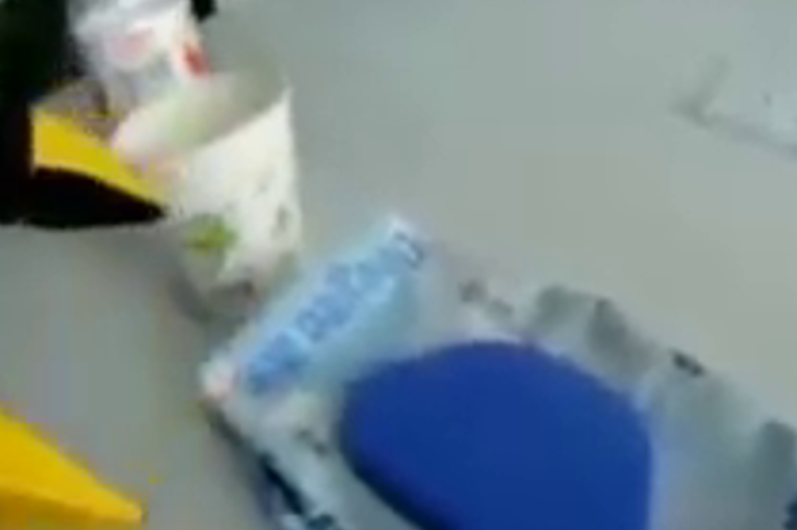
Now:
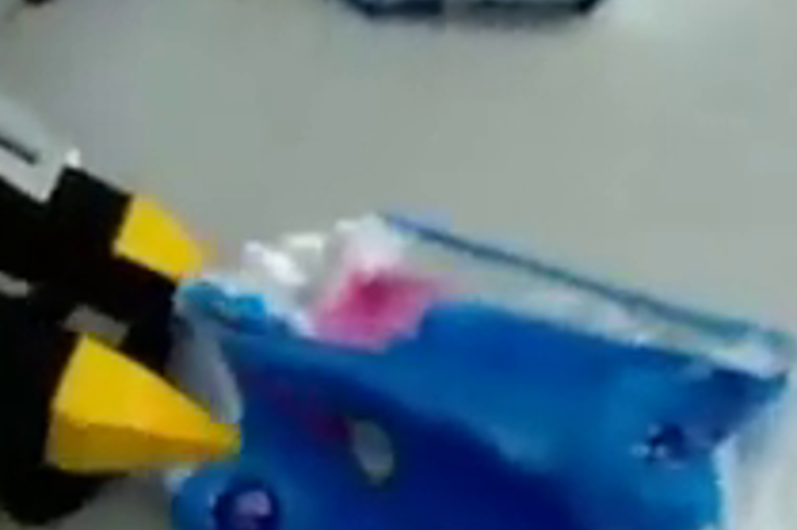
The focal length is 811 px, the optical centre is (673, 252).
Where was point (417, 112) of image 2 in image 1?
out of view
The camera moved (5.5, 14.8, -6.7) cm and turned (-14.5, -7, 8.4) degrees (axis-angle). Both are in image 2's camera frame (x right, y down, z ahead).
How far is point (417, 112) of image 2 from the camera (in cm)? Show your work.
Same point in image 1: out of view, so can't triangulate
Depth by eye: about 25.4 cm
